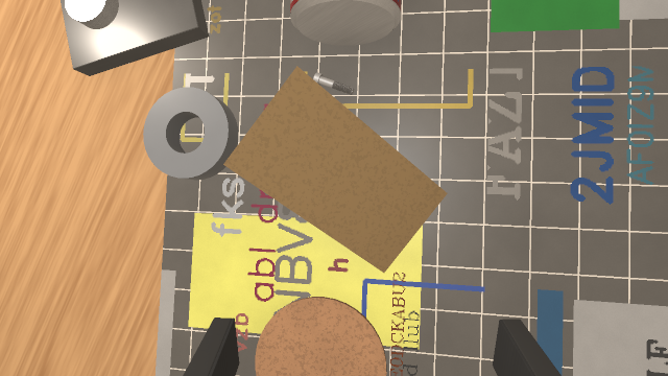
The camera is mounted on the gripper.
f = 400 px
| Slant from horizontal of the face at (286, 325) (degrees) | 0° |
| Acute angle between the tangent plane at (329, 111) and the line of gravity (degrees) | 59° |
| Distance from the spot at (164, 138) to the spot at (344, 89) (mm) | 143 millimeters |
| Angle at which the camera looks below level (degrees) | 80° |
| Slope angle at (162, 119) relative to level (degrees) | 1° |
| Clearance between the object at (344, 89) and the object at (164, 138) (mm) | 68 millimeters |
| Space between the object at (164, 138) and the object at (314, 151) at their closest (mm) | 29 millimeters |
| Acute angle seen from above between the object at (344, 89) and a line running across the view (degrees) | 22° |
